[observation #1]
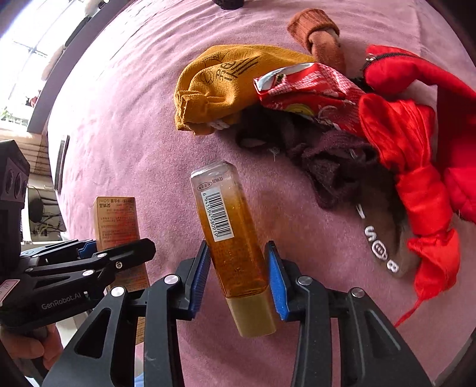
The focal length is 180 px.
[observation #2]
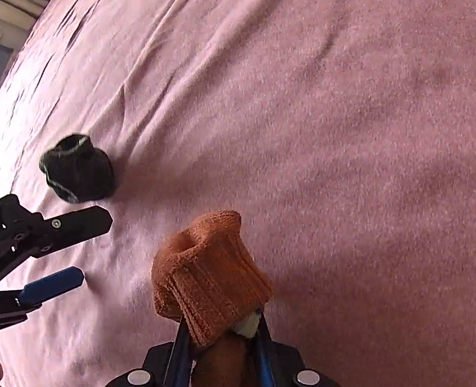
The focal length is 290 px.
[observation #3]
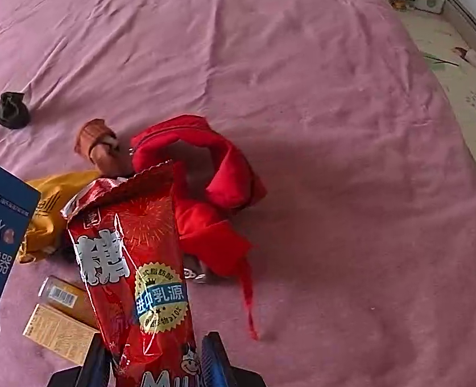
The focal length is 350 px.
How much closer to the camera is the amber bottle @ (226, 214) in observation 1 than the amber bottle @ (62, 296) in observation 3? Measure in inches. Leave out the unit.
7.0
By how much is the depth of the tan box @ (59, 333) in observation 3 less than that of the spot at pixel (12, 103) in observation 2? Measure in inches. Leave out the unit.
14.9
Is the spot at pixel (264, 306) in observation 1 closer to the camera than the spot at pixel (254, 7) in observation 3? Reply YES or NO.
YES
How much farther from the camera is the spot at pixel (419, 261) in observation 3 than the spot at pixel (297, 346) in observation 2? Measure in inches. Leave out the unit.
7.7
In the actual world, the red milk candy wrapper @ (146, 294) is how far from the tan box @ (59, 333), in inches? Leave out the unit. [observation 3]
8.7
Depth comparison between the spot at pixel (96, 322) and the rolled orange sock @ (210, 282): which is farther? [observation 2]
spot at pixel (96, 322)
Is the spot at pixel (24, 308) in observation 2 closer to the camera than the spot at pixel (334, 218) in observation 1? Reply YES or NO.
NO
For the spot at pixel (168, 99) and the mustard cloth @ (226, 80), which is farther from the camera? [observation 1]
spot at pixel (168, 99)
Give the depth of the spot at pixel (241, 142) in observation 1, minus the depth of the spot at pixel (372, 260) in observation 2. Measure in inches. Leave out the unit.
0.8
